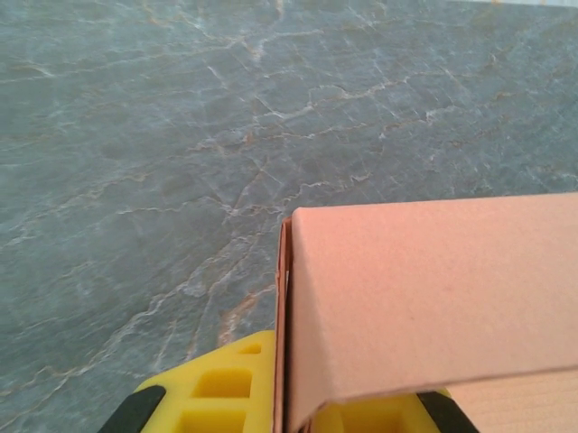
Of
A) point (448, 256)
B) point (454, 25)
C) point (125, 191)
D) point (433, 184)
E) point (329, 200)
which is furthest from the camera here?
point (454, 25)

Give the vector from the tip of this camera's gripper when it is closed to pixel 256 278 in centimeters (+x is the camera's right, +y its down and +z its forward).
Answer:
(-1.6, -0.4, 8.8)

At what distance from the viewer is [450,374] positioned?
48mm

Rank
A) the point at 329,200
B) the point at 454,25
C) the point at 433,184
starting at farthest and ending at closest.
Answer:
the point at 454,25, the point at 433,184, the point at 329,200

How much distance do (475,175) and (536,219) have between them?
0.200 metres

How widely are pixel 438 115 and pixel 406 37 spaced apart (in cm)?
9.2

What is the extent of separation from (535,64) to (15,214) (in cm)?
43.7

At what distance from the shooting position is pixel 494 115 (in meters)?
0.289

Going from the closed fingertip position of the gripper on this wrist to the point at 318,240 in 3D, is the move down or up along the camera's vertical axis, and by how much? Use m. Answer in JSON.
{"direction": "up", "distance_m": 0.031}

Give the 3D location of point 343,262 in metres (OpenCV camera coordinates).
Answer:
(0.010, 0.008, 0.061)

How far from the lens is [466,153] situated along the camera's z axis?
260 millimetres

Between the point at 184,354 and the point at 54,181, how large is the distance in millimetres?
112

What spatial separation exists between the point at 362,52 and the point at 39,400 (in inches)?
11.95

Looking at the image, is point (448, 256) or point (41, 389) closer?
point (448, 256)

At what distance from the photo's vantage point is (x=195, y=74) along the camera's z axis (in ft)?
0.784

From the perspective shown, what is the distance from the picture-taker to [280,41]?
0.274 meters

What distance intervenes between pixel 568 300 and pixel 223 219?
0.516 ft

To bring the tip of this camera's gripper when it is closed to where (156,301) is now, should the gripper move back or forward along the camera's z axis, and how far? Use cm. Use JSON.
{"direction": "forward", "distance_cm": 7.2}

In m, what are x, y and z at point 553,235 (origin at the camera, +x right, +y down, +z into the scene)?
(0.053, 0.004, 0.069)

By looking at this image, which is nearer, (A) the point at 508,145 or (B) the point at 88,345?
(B) the point at 88,345

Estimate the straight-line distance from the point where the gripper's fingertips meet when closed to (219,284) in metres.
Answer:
0.089

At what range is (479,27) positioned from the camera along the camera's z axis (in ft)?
1.155

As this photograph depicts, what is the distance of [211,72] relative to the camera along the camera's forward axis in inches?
9.57

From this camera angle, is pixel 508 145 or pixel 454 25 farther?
pixel 454 25

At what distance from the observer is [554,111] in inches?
12.24

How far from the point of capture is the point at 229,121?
22.6 cm

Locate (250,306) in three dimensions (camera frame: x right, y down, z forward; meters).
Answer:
(-0.017, 0.044, 0.174)
